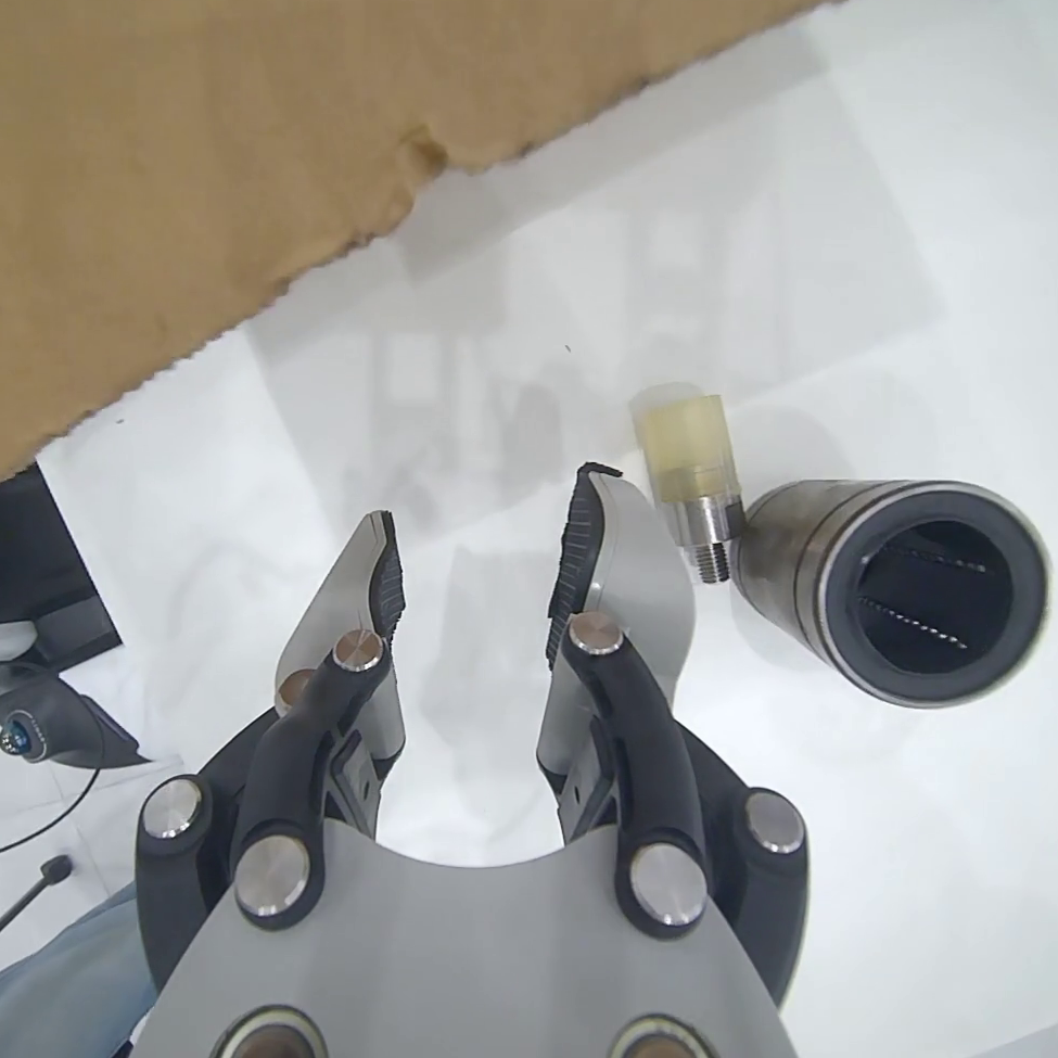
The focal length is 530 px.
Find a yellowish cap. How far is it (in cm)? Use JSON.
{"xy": [688, 469], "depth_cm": 17.8}
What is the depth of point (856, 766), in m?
0.184
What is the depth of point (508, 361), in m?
0.197
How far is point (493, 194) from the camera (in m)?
0.193
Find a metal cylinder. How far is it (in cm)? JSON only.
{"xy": [884, 587], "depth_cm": 16.1}
